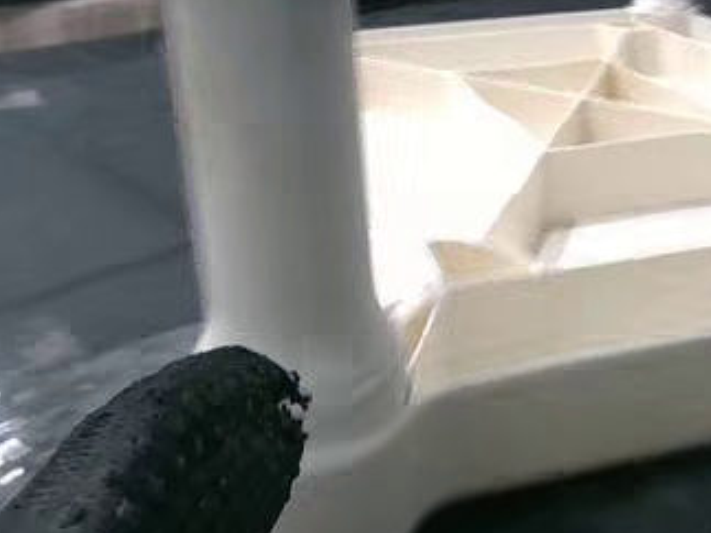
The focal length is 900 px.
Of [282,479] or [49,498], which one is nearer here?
[49,498]

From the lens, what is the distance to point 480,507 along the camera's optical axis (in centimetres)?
21.4

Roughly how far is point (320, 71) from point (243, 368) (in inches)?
3.40

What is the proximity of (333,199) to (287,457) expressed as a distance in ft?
0.283

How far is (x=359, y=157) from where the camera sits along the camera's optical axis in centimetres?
18.2

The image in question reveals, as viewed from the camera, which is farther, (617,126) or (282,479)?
(617,126)

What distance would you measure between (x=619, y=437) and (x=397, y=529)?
6.0 centimetres

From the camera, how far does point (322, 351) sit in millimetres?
186

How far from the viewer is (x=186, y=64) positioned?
0.169 metres

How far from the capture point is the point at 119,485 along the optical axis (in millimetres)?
71

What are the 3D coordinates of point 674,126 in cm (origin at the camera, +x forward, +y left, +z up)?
(39.9, -14.8, 6.6)

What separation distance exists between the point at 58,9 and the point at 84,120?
0.660 metres

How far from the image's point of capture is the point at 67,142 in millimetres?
567

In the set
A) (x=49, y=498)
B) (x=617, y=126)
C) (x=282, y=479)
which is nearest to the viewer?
(x=49, y=498)

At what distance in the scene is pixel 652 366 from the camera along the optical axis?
207 millimetres

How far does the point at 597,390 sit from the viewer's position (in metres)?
0.208

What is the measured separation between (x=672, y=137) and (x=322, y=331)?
22.9 centimetres

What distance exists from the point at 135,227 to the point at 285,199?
26.4 centimetres

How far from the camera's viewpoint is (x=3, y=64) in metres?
0.794

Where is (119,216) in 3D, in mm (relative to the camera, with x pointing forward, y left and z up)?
(439, 106, 23)

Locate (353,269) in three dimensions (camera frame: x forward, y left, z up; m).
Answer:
(0.185, 0.000, 0.000)

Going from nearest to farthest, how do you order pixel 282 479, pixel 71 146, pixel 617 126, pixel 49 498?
pixel 49 498, pixel 282 479, pixel 617 126, pixel 71 146
